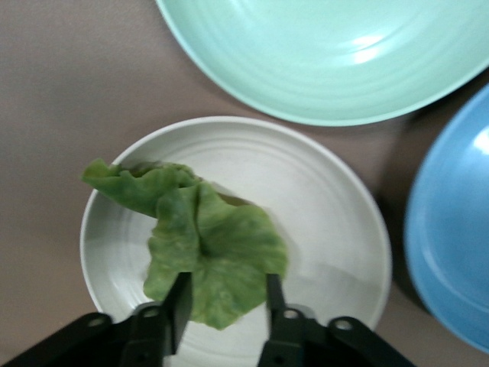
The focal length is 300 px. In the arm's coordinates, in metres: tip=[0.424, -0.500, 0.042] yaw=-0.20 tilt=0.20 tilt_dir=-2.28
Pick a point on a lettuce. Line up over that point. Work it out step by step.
Lettuce: at (206, 236)
Spot straight below the gripper: (234, 272)
Gap right in the picture ≈ -0.016 m
Gap up in the picture ≈ 0.025 m
Picture right, in the arm's axes = (cos(yaw), sin(yaw)) = (cos(-0.20), sin(-0.20)) = (0.980, -0.199)
Picture up, in the arm's axes = (-sin(yaw), cos(yaw)) = (0.199, 0.980)
Move = gap right × picture right + gap up × picture up = -0.016 × (0.980, -0.199) + 0.025 × (0.199, 0.980) = (-0.011, 0.028) m
Target = tip + move = (0.424, -0.500) + (-0.011, 0.028) = (0.413, -0.472) m
Distance to move = √((-0.011)² + 0.028²) = 0.030 m
Lined up before moving (within 0.02 m)? 0.030 ≥ 0.02, so no
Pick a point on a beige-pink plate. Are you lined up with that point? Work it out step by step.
Beige-pink plate: at (329, 207)
Spot straight below the gripper: (234, 272)
Gap right in the picture ≈ 0.058 m
Gap up in the picture ≈ 0.044 m
Picture right, in the arm's axes = (cos(yaw), sin(yaw)) = (cos(-0.20), sin(-0.20)) = (0.980, -0.199)
Picture up, in the arm's axes = (-sin(yaw), cos(yaw)) = (0.199, 0.980)
Move = gap right × picture right + gap up × picture up = 0.058 × (0.980, -0.199) + 0.044 × (0.199, 0.980) = (0.066, 0.032) m
Target = tip + move = (0.424, -0.500) + (0.066, 0.032) = (0.490, -0.468) m
Distance to move = √(0.066² + 0.032²) = 0.073 m
Lined up (within 0.02 m)? 0.073 ≥ 0.02, so no
